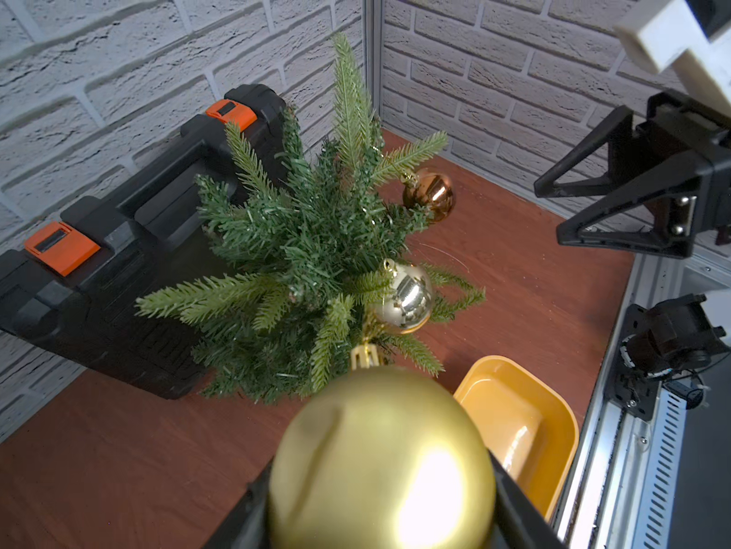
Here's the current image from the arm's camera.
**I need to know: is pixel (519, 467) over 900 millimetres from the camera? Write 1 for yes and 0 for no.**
0

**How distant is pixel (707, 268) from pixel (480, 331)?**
532 millimetres

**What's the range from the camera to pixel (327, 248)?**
216 millimetres

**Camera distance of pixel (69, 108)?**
405 millimetres

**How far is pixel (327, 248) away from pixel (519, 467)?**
441 millimetres

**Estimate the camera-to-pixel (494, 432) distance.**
459 millimetres

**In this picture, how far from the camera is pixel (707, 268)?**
607 millimetres

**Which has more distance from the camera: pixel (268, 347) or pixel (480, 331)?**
pixel (480, 331)

